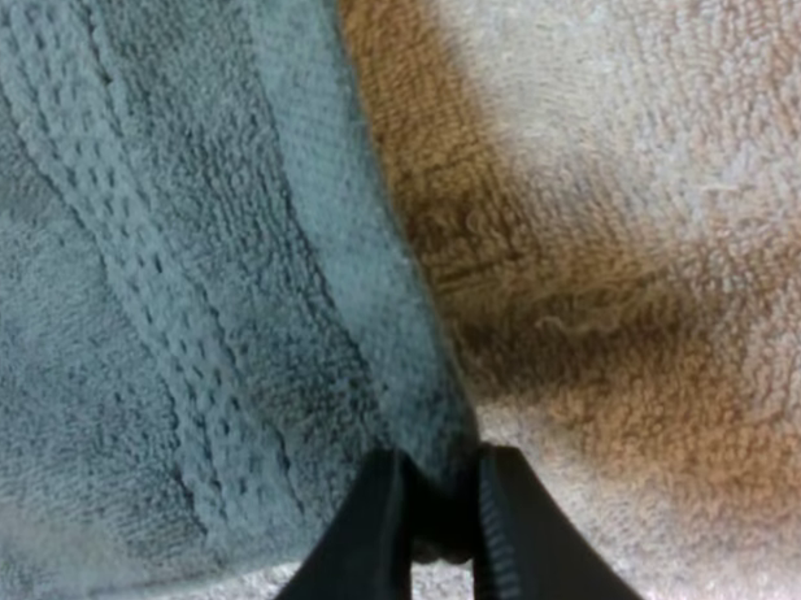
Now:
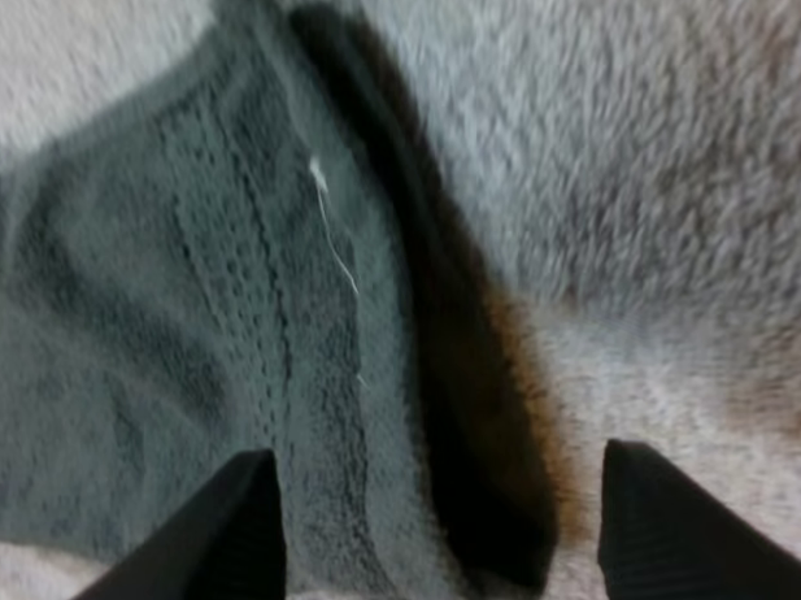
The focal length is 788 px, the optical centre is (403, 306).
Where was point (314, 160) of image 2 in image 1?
out of view
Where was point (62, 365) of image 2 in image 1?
out of view
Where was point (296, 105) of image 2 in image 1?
out of view
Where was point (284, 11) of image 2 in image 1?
out of view
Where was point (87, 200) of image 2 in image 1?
out of view
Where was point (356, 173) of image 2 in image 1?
out of view
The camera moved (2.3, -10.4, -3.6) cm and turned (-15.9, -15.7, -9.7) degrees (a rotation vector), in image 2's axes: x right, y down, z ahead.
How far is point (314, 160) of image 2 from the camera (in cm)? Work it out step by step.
Match in image 1: out of view, so can't triangulate
Depth ≈ 14.2 cm
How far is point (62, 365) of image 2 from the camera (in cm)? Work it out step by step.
Match in image 1: out of view, so can't triangulate
Depth ≈ 22.6 cm
